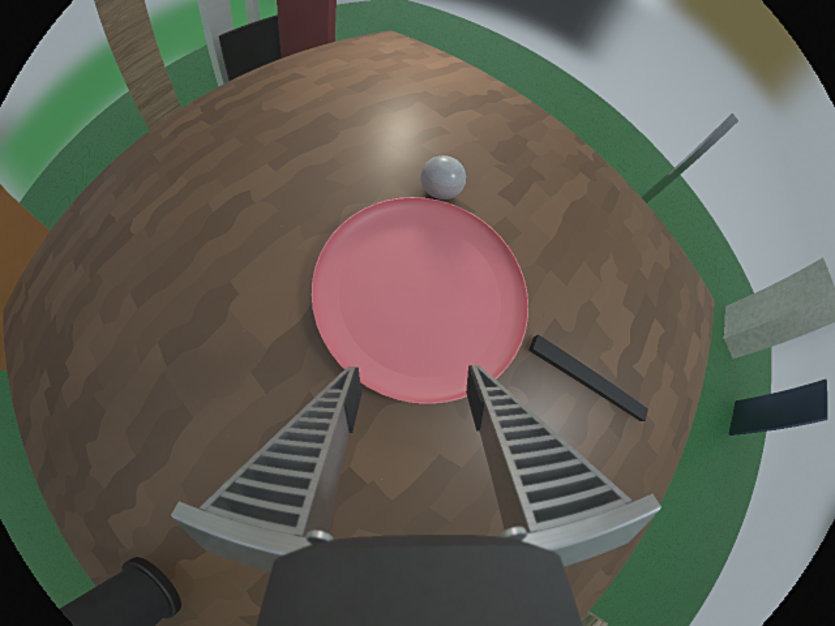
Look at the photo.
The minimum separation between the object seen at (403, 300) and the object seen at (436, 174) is 0.005 metres.
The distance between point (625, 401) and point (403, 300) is 0.319 metres.
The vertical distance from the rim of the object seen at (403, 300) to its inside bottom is 0.018 metres.
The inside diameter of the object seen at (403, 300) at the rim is 0.229 metres.
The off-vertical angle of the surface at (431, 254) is 90°.
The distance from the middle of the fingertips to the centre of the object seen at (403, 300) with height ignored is 0.112 metres.
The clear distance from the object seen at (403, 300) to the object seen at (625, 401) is 0.021 metres.
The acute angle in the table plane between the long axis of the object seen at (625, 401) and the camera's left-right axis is 29°.
